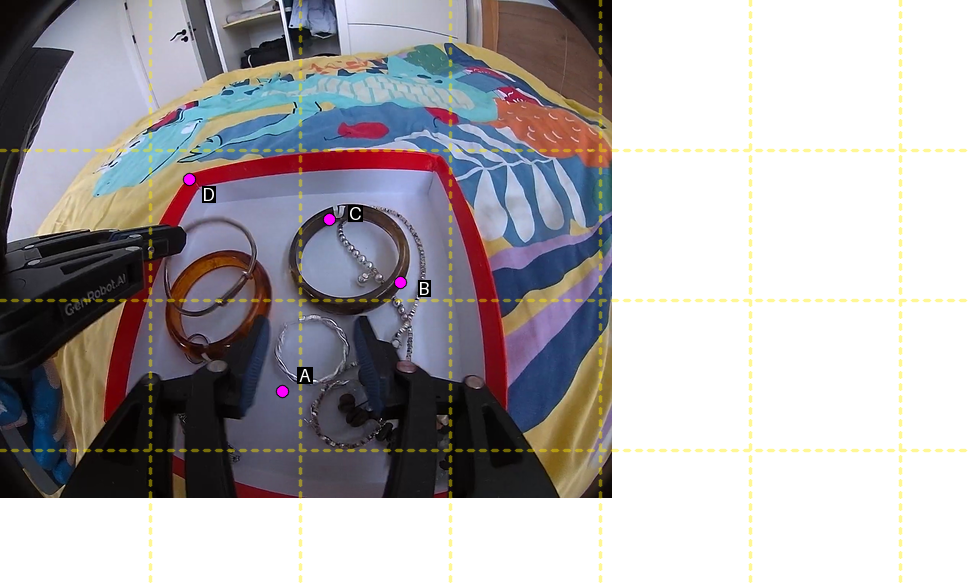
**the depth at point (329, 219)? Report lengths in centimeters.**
16.2

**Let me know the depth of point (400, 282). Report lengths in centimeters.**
12.4

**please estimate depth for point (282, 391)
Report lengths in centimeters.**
11.2

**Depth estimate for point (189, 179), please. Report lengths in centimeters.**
17.3

